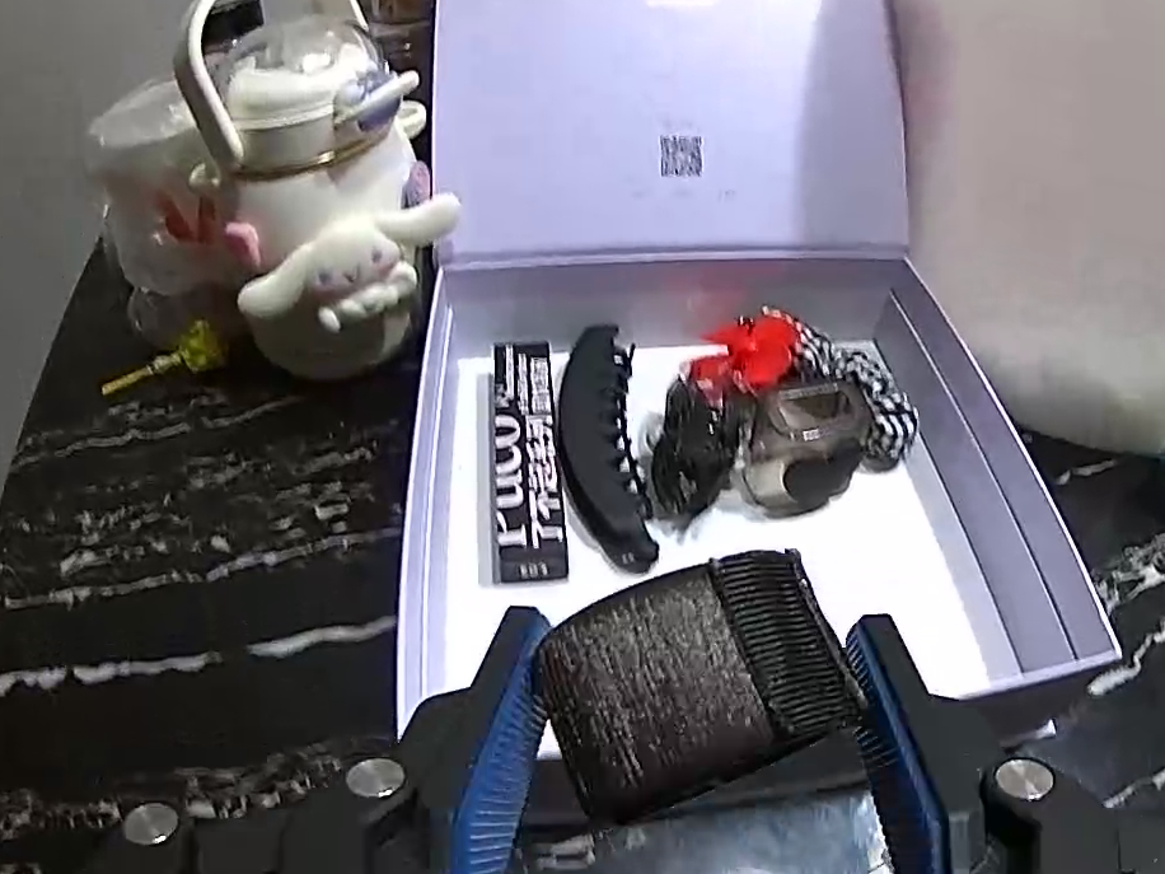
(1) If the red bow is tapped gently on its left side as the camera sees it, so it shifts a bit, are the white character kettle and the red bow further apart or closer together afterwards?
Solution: Further apart
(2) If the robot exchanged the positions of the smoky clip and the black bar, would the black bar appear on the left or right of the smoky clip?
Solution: Right
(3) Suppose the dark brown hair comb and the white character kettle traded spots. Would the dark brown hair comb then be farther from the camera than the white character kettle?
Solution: Yes
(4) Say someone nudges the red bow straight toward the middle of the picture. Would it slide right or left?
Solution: Left
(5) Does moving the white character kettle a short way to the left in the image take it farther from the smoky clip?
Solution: Yes
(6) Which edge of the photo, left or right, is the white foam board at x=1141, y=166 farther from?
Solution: Left
